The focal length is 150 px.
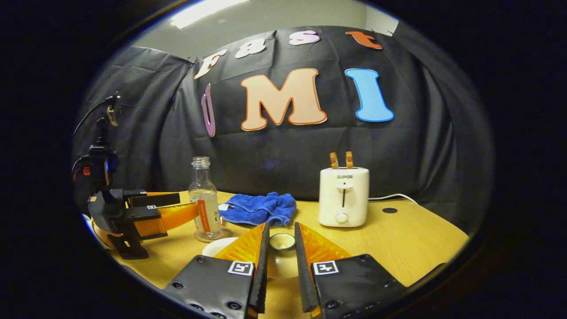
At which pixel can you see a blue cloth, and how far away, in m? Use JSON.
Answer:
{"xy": [259, 208], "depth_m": 0.388}

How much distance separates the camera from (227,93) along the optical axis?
677 millimetres

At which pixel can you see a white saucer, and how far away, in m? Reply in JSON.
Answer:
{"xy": [217, 246], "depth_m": 0.158}

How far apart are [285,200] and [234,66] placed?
931mm

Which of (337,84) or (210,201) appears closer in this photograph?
(210,201)

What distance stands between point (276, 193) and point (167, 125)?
3.537 feet

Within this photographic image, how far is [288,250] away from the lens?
0.340ft

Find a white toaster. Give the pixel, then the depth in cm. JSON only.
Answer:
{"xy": [343, 196], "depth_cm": 32.0}

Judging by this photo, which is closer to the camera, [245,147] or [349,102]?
[349,102]

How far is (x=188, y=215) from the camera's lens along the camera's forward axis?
0.682ft

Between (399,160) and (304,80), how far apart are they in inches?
23.08

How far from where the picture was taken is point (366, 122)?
0.498 meters

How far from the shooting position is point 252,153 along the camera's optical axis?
669 mm

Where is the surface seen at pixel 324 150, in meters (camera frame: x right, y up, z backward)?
(0.168, 0.060, -0.574)

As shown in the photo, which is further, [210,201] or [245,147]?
[245,147]

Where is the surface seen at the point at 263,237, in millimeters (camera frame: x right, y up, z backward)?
(-18, -75, -110)

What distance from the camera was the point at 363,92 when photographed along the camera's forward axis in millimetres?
485

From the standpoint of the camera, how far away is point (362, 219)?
307 mm

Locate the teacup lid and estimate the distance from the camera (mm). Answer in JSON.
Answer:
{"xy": [282, 241], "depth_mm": 117}

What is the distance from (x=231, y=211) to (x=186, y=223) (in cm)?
16.0

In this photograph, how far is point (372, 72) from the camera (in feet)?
1.493
